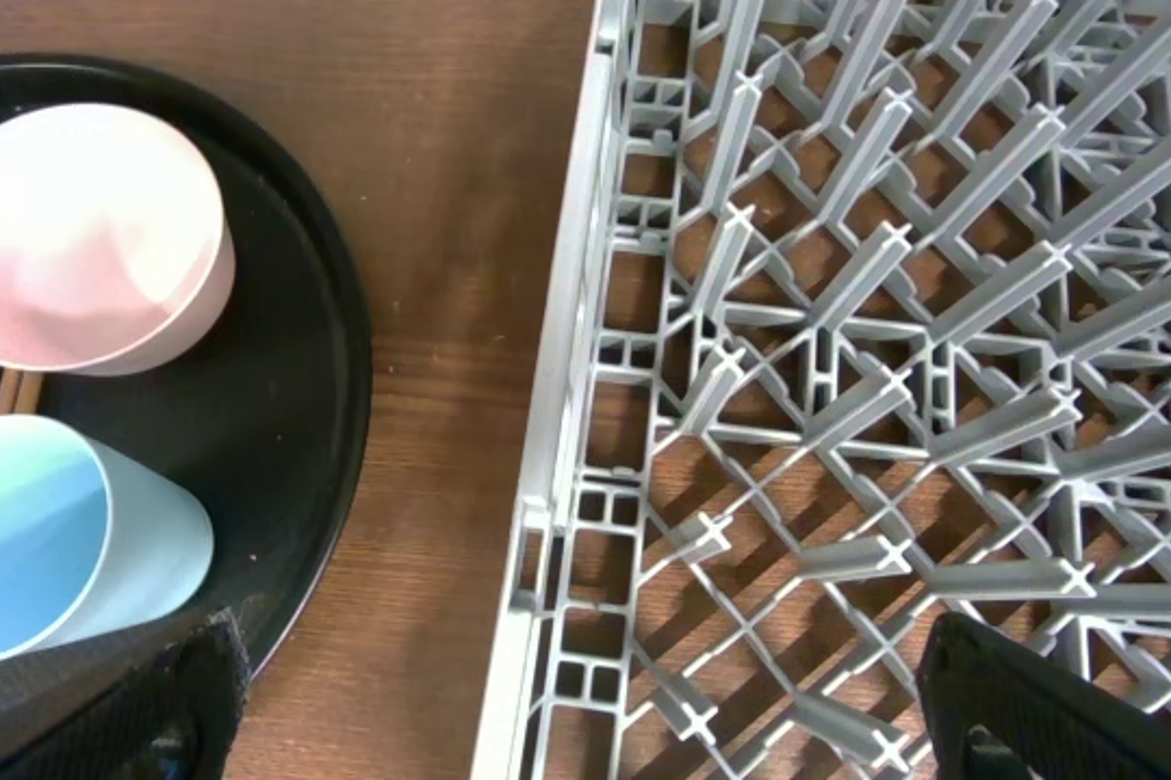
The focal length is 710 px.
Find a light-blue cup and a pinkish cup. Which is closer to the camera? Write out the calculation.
Light-blue cup: at (46, 540), depth ≈ 27.0 cm
Pinkish cup: at (70, 241), depth ≈ 33.1 cm
Depths: 27.0 < 33.1
Closer: light-blue cup
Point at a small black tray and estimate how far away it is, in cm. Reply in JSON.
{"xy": [243, 419], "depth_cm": 31.6}
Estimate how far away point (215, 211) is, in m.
0.29
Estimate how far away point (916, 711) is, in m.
0.28
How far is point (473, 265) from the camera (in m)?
0.34
